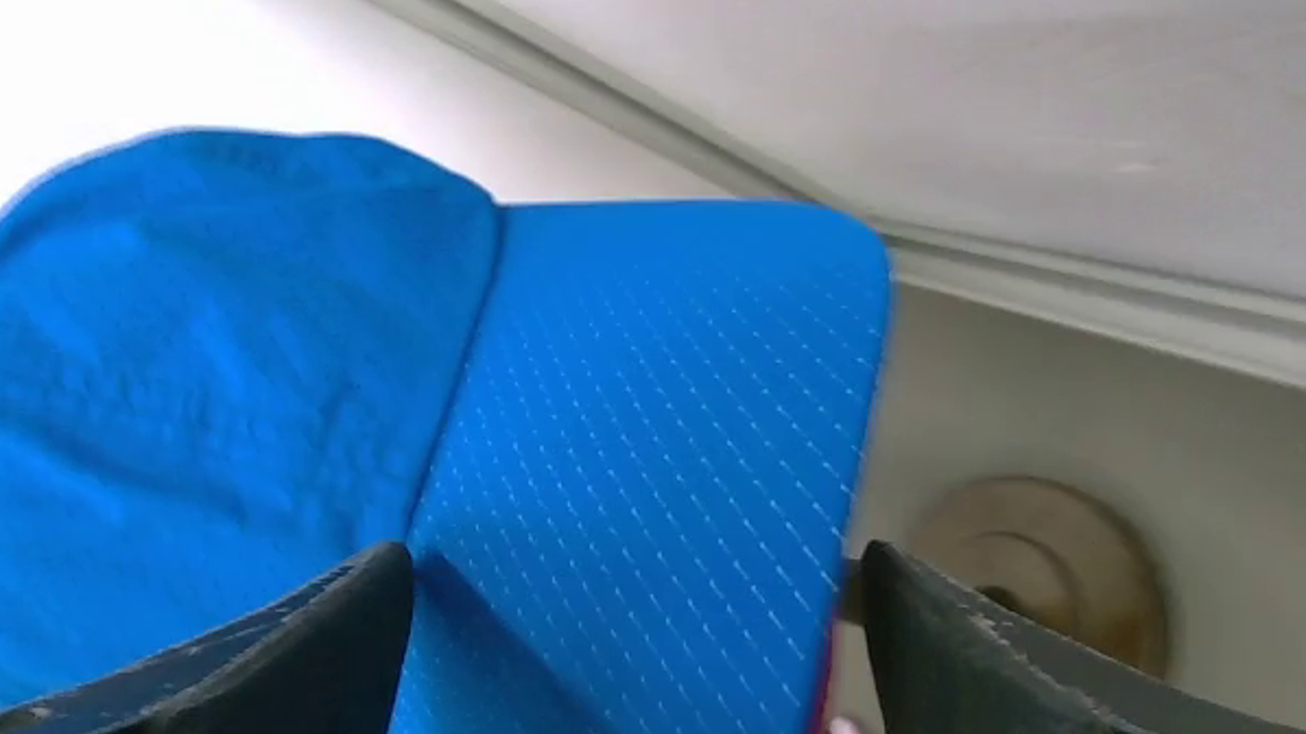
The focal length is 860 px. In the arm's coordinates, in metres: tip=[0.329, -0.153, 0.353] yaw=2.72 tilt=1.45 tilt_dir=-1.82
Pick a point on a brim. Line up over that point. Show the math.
Brim: pixel (636, 501)
Spot straight below the gripper: (635, 560)
Error right in the image ≈ 0.012 m
Error up in the image ≈ 0.005 m
Image right, in the arm's axes = (cos(yaw), sin(yaw)) = (cos(2.72), sin(2.72)) = (-0.912, 0.409)
Image up, in the arm's axes = (-sin(yaw), cos(yaw)) = (-0.409, -0.912)
Move = error right × image right + error up × image up = 0.012 × (-0.912, 0.409) + 0.005 × (-0.409, -0.912) = (-0.013, 0.000) m
Target = tip + move = (0.329, -0.153) + (-0.013, 0.000) = (0.316, -0.153) m
Length of the move = √((-0.013)² + 0.000²) = 0.013 m
Lined up before moving (within 0.02 m)? 0.013 < 0.02, so yes
